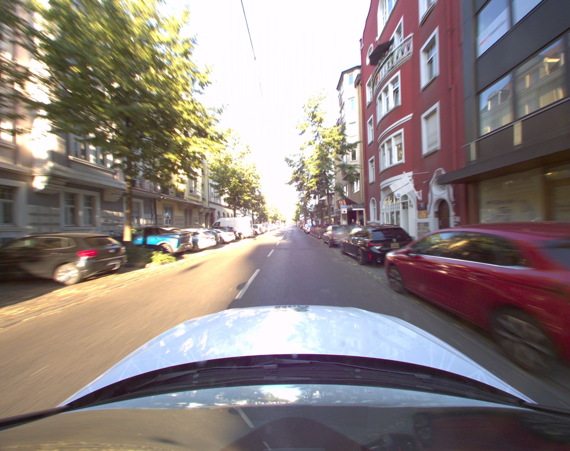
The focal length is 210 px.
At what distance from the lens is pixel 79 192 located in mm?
12384

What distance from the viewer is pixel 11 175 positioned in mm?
9418

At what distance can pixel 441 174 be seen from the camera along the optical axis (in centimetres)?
1049

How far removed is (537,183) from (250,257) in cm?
1081

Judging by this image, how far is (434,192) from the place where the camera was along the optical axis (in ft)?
36.4

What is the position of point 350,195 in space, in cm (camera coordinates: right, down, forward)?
(771, -360, 2687)

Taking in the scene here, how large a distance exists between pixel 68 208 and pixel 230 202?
15.2 meters

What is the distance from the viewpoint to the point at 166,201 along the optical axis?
68.8 feet

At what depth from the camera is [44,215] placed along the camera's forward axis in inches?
417

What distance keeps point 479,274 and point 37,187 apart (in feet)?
54.4

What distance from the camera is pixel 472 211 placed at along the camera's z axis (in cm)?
886

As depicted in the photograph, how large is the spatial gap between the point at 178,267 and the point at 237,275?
364cm

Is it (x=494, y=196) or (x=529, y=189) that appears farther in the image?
(x=494, y=196)

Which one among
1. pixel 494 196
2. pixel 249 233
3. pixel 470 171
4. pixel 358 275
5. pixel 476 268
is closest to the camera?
pixel 476 268

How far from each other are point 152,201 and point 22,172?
921 centimetres

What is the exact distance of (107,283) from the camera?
6.32 m

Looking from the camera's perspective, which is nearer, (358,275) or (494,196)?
(358,275)

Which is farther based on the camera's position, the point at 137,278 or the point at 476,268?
the point at 137,278

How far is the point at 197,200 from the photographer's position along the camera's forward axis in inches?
1027

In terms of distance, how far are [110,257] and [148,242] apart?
4.28 meters

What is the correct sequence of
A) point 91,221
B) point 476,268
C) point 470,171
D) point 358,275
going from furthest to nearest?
1. point 91,221
2. point 470,171
3. point 358,275
4. point 476,268

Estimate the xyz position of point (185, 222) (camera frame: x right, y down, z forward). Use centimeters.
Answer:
(-1211, -25, 2501)

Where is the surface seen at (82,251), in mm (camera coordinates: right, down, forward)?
(-6054, 792, 6263)
